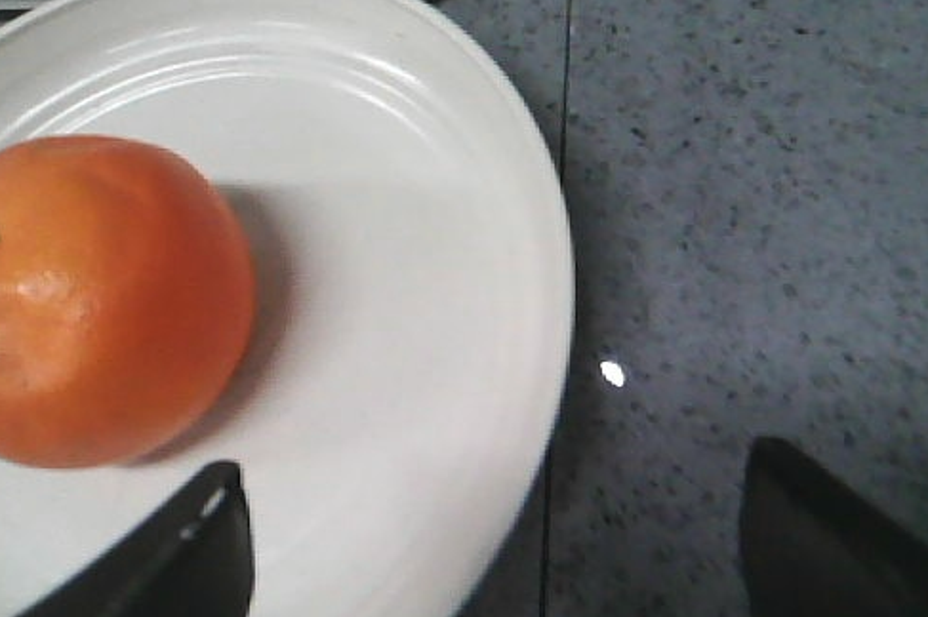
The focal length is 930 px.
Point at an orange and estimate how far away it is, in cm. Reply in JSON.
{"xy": [80, 284], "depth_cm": 17.6}
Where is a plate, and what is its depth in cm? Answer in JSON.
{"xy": [382, 162], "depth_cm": 24.0}
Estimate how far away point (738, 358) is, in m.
0.203
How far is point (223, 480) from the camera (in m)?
0.106
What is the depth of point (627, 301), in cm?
21.5
